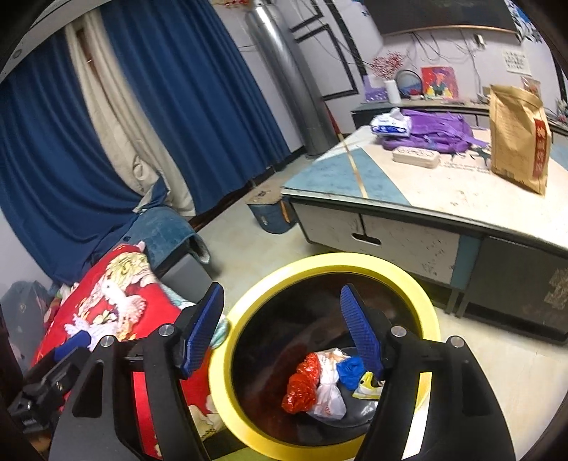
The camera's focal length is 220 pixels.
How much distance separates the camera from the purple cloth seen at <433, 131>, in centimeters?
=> 57.7
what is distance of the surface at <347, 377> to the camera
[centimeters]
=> 34.1
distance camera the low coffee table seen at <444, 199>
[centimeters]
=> 40.3
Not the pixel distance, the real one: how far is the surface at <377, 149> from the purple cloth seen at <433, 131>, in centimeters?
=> 24.3
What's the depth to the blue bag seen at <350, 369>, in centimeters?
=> 34.5
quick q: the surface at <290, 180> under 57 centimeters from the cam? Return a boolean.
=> False
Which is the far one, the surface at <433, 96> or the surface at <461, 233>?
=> surface at <433, 96>
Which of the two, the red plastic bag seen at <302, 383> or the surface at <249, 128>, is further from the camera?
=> surface at <249, 128>
